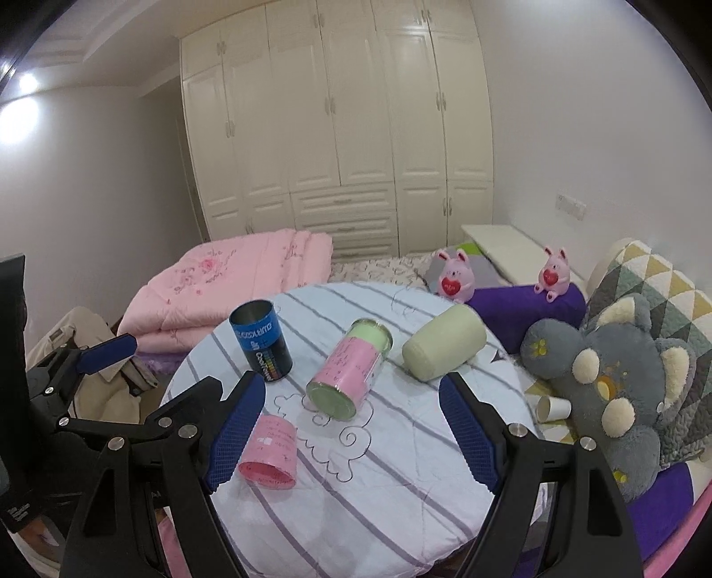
| the point at (554, 431) depth (from camera) | 0.52 meters |
| range the point at (239, 213) to the point at (432, 387) | 2.16 meters |
| the point at (239, 213) camera range | 2.04 meters |
| farther item, the point at (170, 120) vs the point at (287, 255) | the point at (170, 120) |
| the point at (170, 120) to the point at (554, 431) dist | 4.28 meters |
| the point at (241, 230) distance to camera | 2.12 meters |
| the point at (432, 387) z distance from camera | 0.34 meters |
| the point at (353, 364) distance from viewpoint | 0.32 meters |
